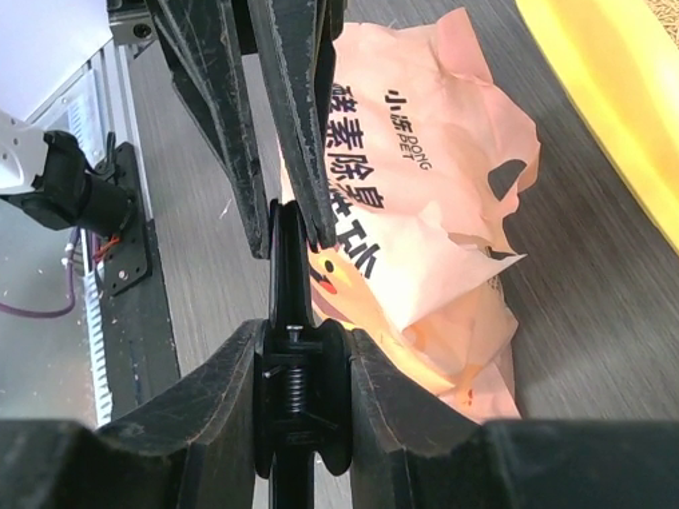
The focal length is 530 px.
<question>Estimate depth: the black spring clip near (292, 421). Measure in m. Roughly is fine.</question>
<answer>0.13 m.</answer>
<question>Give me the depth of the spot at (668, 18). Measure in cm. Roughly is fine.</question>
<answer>38 cm.</answer>
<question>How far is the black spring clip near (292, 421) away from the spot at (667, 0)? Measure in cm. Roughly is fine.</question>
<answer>41 cm.</answer>
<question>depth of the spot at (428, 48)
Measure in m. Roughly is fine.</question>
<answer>0.34 m.</answer>
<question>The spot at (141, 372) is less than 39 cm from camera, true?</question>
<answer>Nope.</answer>
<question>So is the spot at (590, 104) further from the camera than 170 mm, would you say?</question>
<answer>Yep.</answer>
